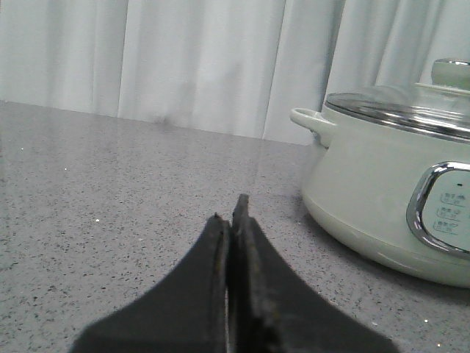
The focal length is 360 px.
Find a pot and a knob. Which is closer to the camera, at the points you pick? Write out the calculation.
Pot: pixel (381, 198), depth ≈ 30.7 cm
Knob: pixel (452, 71), depth ≈ 35.2 cm
Depths: 30.7 < 35.2
Answer: pot
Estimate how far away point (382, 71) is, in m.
0.743
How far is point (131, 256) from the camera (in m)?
0.295
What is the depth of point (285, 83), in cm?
75.5
